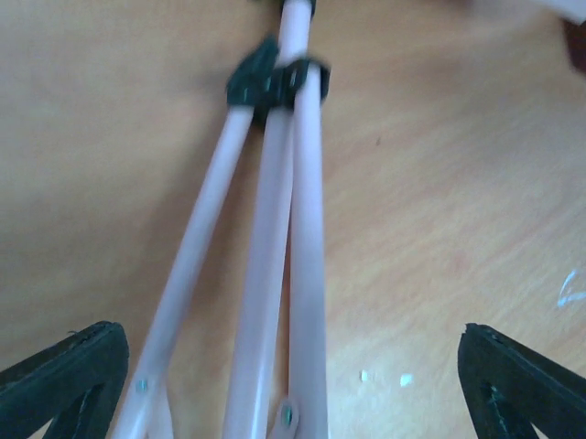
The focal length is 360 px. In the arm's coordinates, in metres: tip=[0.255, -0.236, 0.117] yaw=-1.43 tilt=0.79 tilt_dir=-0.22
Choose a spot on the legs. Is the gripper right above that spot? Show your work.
Legs: pixel (275, 275)
Where the gripper would land: (242, 333)
Gap right in the picture ~ 0.014 m
Gap up in the picture ~ 0.025 m
Picture right, in the arm's axes = (cos(yaw), sin(yaw)) = (cos(-1.43), sin(-1.43)) = (0.140, -0.990)
Picture up, in the arm's axes = (-sin(yaw), cos(yaw)) = (0.990, 0.140)
Move = gap right * picture right + gap up * picture up = 0.014 * (0.140, -0.990) + 0.025 * (0.990, 0.140) = (0.027, -0.010) m
Goal = tip + move = (0.255, -0.236) + (0.027, -0.010) = (0.282, -0.246) m
Length of the move = sqrt(0.027**2 + (-0.010)**2) = 0.029 m
Lined up (within 0.02 m)? 0.029 >= 0.02, so no
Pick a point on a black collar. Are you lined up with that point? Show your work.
Black collar: pixel (275, 80)
Where the gripper would land: (242, 333)
Gap right in the picture ~ 0.008 m
Gap up in the picture ~ 0.124 m
Picture right, in the arm's axes = (cos(yaw), sin(yaw)) = (cos(-1.43), sin(-1.43)) = (0.140, -0.990)
Picture up, in the arm's axes = (-sin(yaw), cos(yaw)) = (0.990, 0.140)
Move = gap right * picture right + gap up * picture up = 0.008 * (0.140, -0.990) + 0.124 * (0.990, 0.140) = (0.124, 0.009) m
Goal = tip + move = (0.255, -0.236) + (0.124, 0.009) = (0.379, -0.227) m
Length of the move = sqrt(0.124**2 + 0.009**2) = 0.124 m
Lined up (within 0.02 m)? 0.124 >= 0.02, so no
